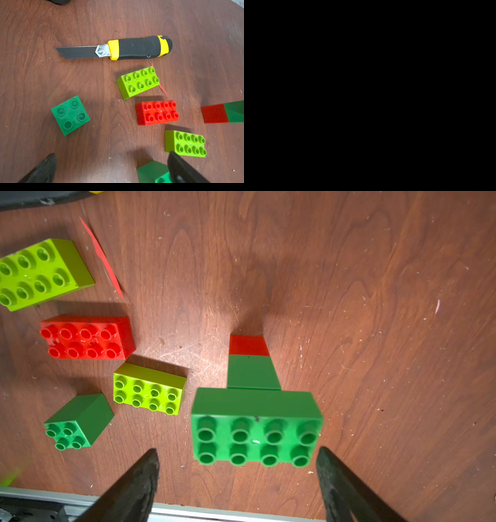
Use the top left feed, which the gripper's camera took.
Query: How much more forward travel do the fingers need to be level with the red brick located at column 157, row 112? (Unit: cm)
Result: 7.5 cm forward.
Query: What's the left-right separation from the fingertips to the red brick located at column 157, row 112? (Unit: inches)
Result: Something like 2.6 in to the right.
